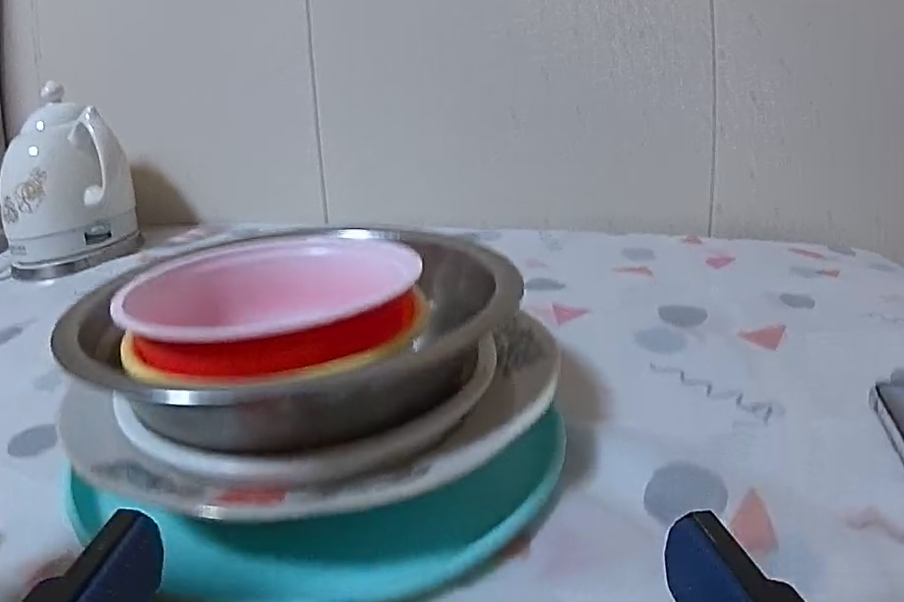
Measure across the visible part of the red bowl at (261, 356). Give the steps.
Real size ~ 9.0 cm
Opposite edges: (142, 365), (417, 321)
Size in pixels = sqrt((417 - 142)**2 + (365 - 321)**2) = 278 px
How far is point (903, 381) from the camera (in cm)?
24.4
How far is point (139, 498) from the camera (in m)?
0.156
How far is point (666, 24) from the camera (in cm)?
46.7
